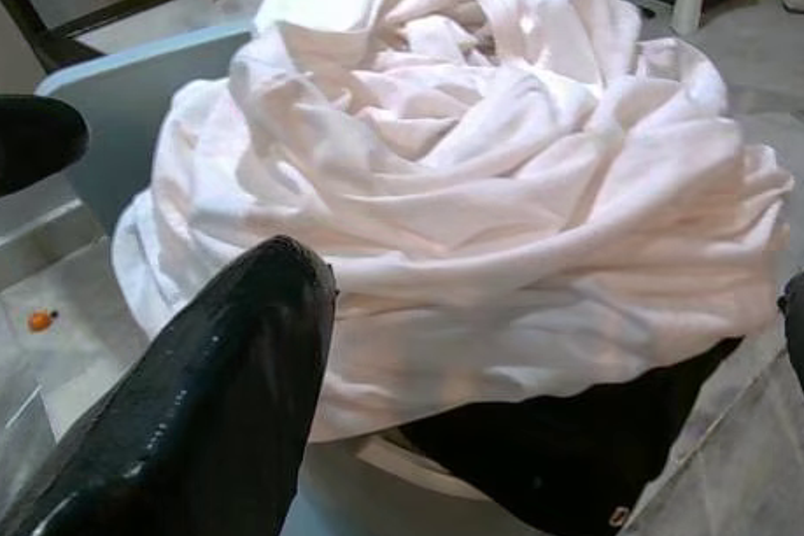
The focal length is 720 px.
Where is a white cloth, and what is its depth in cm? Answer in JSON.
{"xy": [535, 200], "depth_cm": 30.1}
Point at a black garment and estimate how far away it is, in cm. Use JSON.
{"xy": [9, 139], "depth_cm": 17.9}
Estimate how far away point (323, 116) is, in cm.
30.7
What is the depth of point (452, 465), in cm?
37.0
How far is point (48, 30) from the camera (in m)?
1.081
